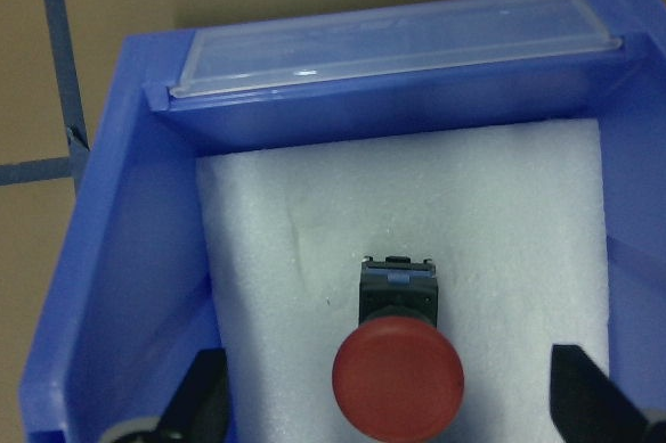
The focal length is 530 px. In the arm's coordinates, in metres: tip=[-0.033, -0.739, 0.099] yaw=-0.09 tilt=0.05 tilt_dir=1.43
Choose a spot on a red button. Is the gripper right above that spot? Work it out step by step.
Red button: at (398, 379)
Spot straight below the gripper: (385, 361)
Error right in the image ≈ 0.003 m
Error up in the image ≈ -0.003 m
Image right, in the arm's axes = (cos(yaw), sin(yaw)) = (cos(-0.09), sin(-0.09)) = (0.996, -0.090)
Image up, in the arm's axes = (-sin(yaw), cos(yaw)) = (0.090, 0.996)
Move = error right × image right + error up × image up = 0.003 × (0.996, -0.090) + (-0.003) × (0.090, 0.996) = (0.003, -0.003) m
Target = tip + move = (-0.033, -0.739) + (0.003, -0.003) = (-0.030, -0.742) m
Distance to move = √(0.003² + (-0.003)²) = 0.004 m
Lined up (within 0.02 m)? 0.004 < 0.02, so yes
